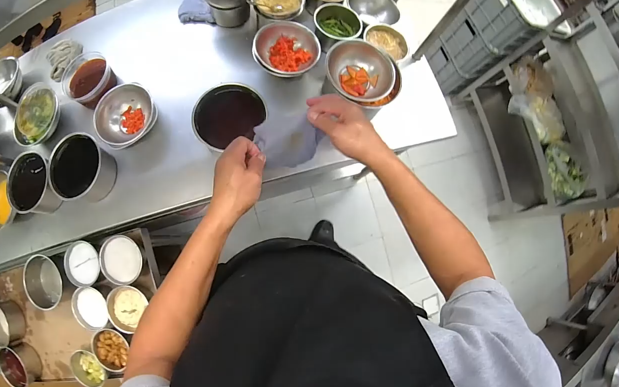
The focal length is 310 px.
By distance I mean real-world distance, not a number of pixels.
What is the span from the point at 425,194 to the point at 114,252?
2.274ft

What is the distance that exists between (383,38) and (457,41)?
110.1 centimetres

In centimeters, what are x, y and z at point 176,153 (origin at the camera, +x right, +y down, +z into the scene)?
(-31.6, -10.1, 68.8)

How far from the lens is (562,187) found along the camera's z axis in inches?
46.36

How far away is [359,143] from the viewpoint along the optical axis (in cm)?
44.9

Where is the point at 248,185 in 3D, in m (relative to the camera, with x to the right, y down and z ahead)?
(-0.088, -0.012, 0.444)

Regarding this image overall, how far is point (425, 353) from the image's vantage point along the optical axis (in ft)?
0.728

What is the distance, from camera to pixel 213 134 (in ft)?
2.471

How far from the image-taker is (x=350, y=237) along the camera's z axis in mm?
1603

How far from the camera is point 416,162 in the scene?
1783 millimetres

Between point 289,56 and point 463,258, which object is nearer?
point 463,258

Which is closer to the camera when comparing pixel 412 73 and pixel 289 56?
pixel 289 56

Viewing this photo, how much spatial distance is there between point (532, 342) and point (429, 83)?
77.6 cm

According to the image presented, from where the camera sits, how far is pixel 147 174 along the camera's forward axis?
0.689m

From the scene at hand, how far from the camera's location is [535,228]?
1.753 metres

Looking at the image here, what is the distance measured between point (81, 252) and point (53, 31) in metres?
2.231

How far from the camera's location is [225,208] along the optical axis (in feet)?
1.425

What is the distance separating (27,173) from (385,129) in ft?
3.056

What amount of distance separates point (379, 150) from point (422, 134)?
40.5 cm

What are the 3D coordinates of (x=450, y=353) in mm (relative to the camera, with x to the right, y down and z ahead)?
(129, 136, 224)
